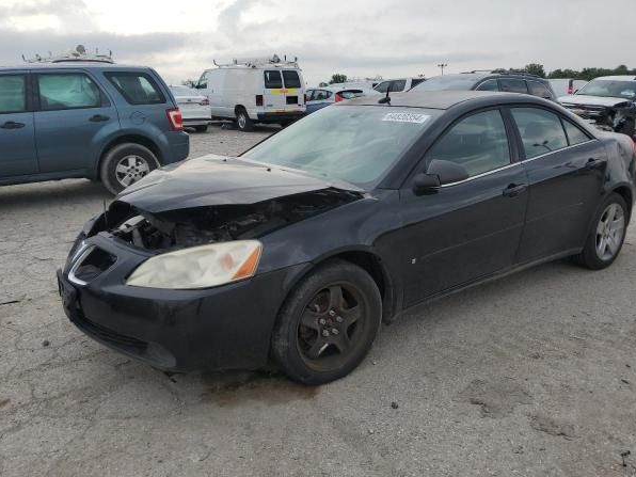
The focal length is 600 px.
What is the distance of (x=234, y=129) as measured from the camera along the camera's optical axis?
20174 mm

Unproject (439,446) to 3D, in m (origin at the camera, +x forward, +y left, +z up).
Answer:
(2.73, -0.56, -0.96)

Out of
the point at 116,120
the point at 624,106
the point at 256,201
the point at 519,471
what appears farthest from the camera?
the point at 624,106

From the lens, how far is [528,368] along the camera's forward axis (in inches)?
136

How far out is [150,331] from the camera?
9.27 feet

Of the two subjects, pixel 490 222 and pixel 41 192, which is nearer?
pixel 490 222

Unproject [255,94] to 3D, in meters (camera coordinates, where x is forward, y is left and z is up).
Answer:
(18.90, 1.98, 4.57)

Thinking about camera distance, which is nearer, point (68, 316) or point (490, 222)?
point (68, 316)

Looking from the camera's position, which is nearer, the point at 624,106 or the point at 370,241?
the point at 370,241

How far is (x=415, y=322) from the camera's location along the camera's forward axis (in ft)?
13.4

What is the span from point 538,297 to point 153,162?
5490mm

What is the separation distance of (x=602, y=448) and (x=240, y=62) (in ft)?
63.1

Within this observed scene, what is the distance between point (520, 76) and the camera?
40.2 feet

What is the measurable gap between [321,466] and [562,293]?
9.17 feet

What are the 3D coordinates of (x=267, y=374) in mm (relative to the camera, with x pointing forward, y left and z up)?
(3337, 284, -758)

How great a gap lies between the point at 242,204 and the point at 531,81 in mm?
11066

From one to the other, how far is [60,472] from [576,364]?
2.80 meters

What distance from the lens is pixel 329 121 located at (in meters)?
4.40

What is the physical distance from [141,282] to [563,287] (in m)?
3.36

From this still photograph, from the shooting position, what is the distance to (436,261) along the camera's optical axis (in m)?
3.67

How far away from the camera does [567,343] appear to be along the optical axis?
378cm

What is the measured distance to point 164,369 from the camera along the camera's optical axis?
9.45ft

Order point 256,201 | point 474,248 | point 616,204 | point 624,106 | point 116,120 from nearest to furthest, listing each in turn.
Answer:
point 256,201 < point 474,248 < point 616,204 < point 116,120 < point 624,106
